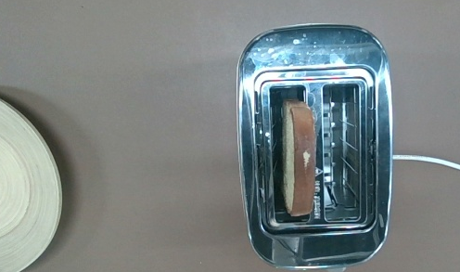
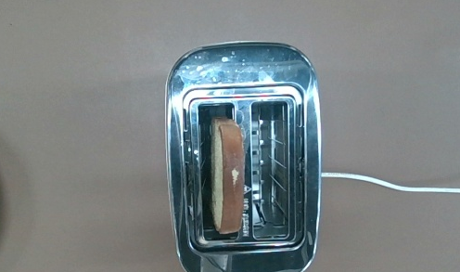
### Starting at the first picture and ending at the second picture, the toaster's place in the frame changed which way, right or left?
Left.

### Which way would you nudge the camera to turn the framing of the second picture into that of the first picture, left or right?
Left.

